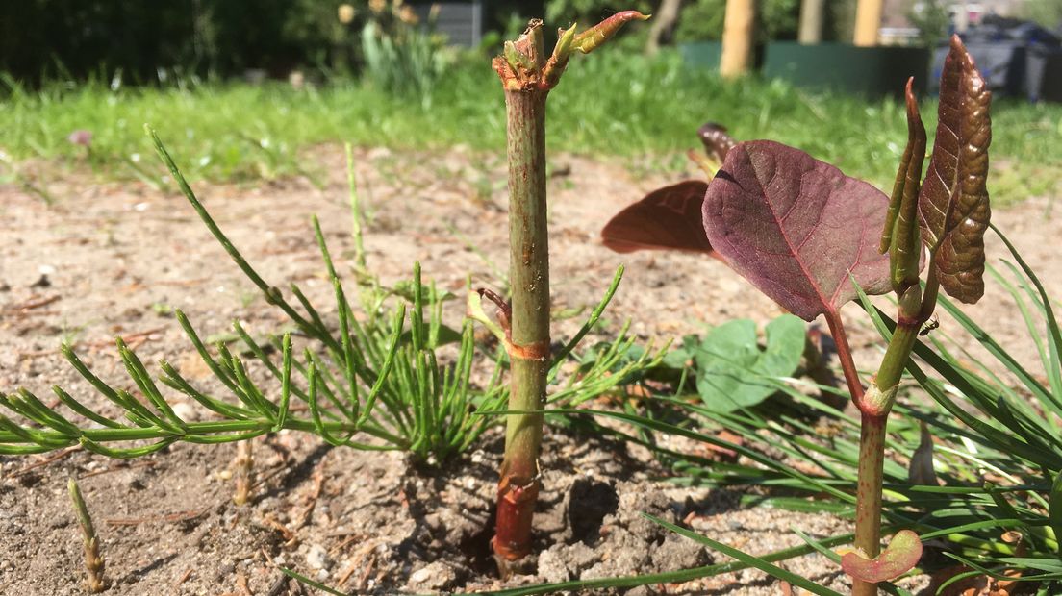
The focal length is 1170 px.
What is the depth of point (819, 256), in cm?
36.3
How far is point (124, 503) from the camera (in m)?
0.496
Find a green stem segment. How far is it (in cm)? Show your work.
Location: (530, 265)
Edge pixels: (504, 571), (539, 23)
Apparent size = sqrt((539 - 504)**2 + (571 - 23)**2) = 549 px
True size ~ 18.4 cm
Distance = focal length * true size / apparent size = 1170 * 18.4 / 549 = 39.2 cm
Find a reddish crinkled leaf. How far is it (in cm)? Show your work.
Location: (959, 178)
Edge pixels: (955, 297), (957, 37)
Apparent size = sqrt((957 - 955)**2 + (297 - 37)**2) = 260 px
True size ~ 6.7 cm
Distance = focal length * true size / apparent size = 1170 * 6.7 / 260 = 30.1 cm
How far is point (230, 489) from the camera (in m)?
0.517
